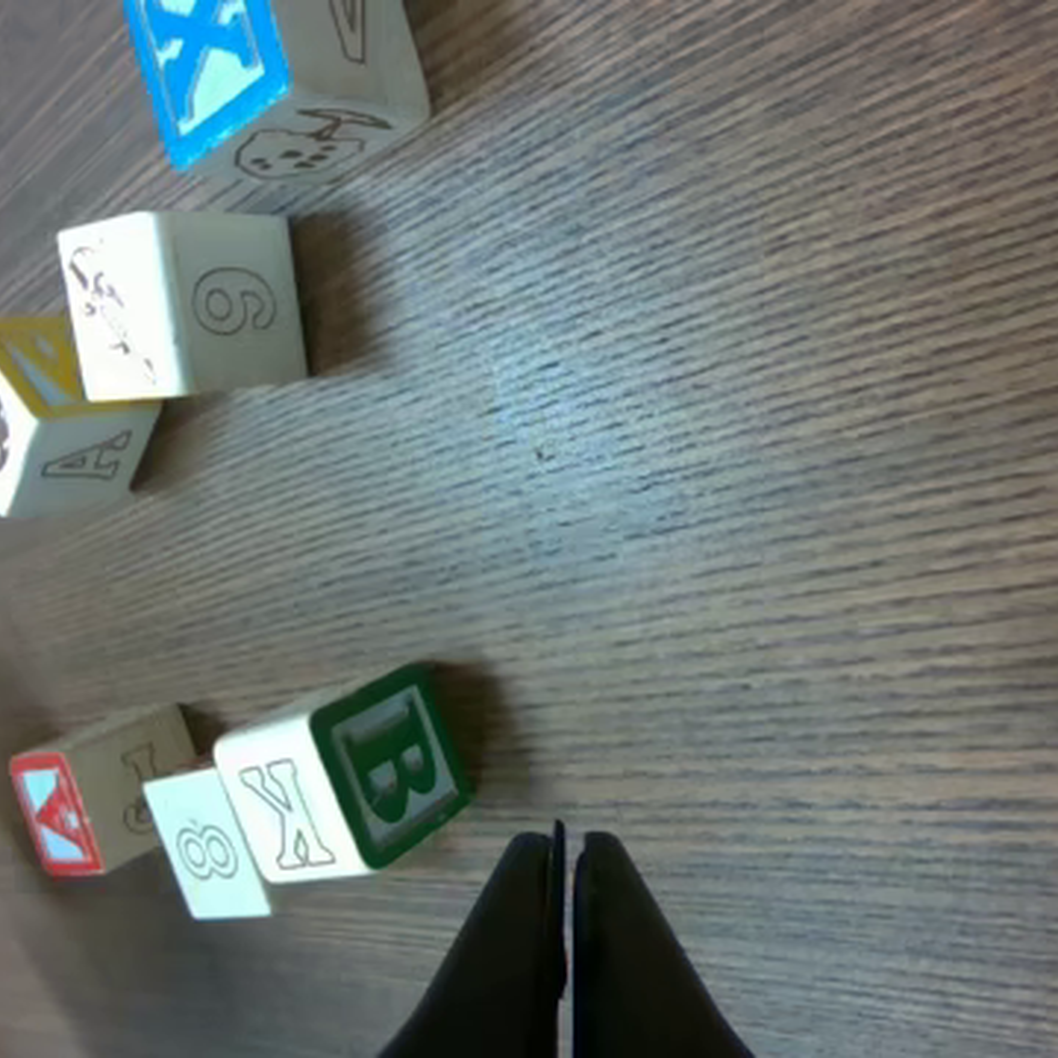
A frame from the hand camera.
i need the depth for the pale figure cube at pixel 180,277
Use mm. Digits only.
156
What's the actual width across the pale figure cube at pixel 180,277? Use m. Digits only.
0.038
